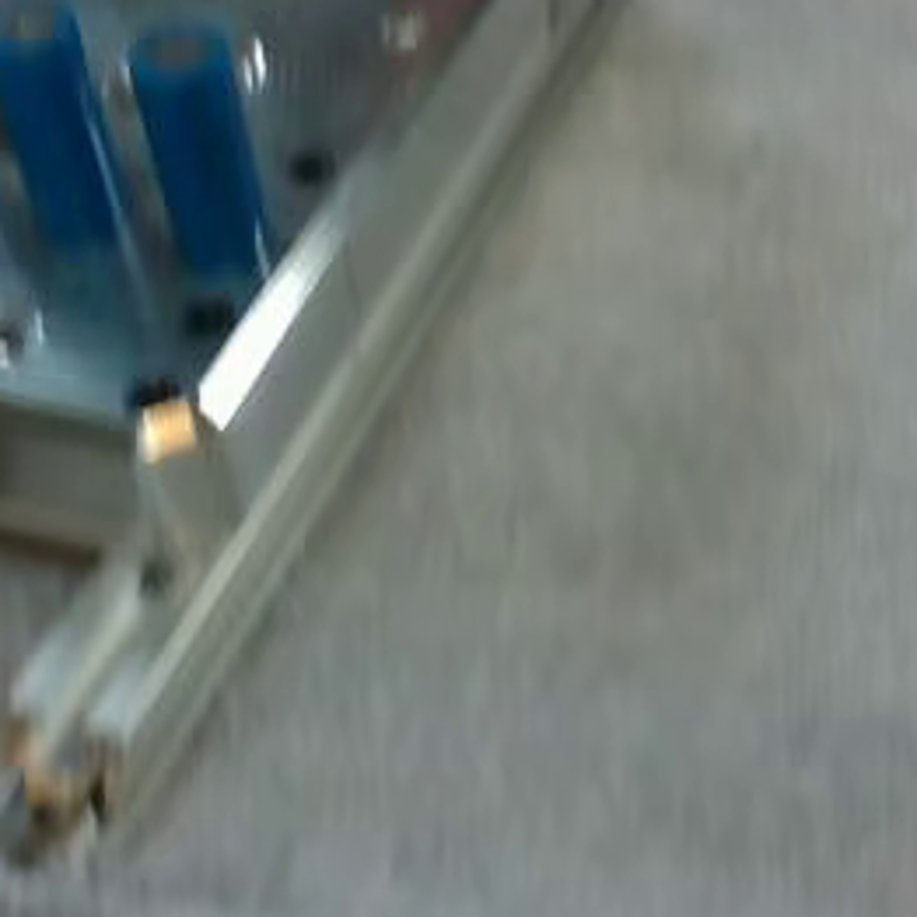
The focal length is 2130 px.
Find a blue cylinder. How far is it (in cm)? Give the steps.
Position in the image: (183, 64)
Edge pixels: (173, 27), (227, 277)
Size in the image = sqrt((227 - 173)**2 + (277 - 27)**2) = 256 px
Real size ~ 4.9 cm
Depth = focal length * real size / size in the image = 2130 * 4.9 / 256 = 40.8 cm
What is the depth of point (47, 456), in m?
0.391
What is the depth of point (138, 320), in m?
0.396
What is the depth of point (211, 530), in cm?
39.8
